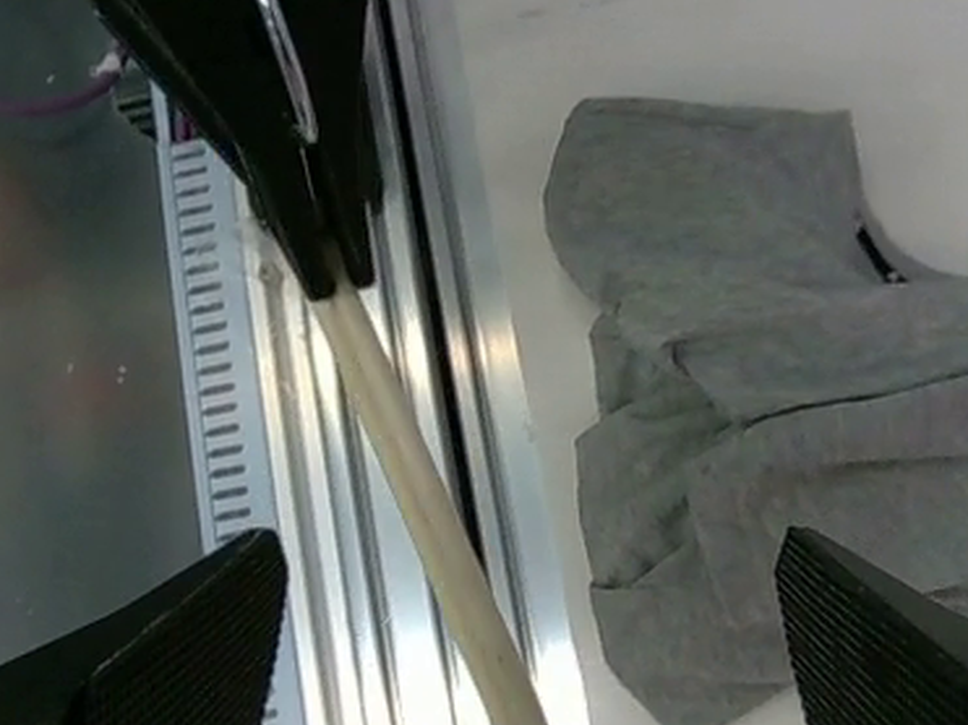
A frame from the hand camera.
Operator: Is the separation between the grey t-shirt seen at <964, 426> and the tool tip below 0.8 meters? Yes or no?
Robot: Yes
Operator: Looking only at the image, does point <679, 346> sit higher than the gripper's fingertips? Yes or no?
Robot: Yes
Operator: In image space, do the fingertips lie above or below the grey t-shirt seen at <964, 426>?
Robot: Below
